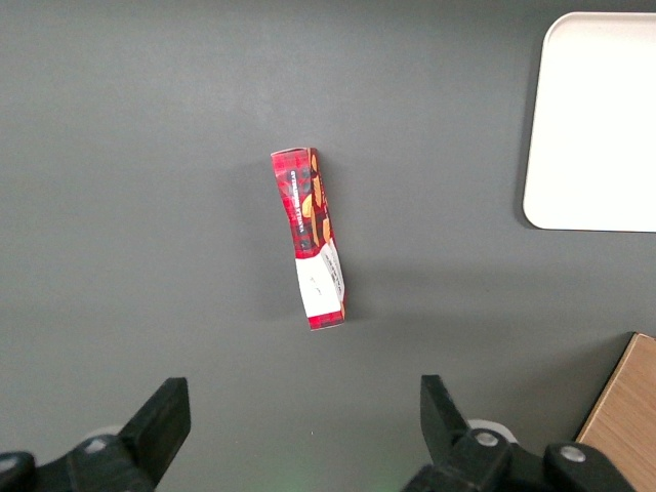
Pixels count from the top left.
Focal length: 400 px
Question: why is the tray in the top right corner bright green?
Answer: it's not green, it's white

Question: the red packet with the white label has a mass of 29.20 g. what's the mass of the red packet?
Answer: the red packet has a mass of 29.20 g.

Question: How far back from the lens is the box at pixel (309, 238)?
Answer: 45.6 centimetres

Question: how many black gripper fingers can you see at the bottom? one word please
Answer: two

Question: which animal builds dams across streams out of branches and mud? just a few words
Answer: the beaver

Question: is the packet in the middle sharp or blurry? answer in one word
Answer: sharp

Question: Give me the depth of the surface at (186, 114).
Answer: 52.5 centimetres

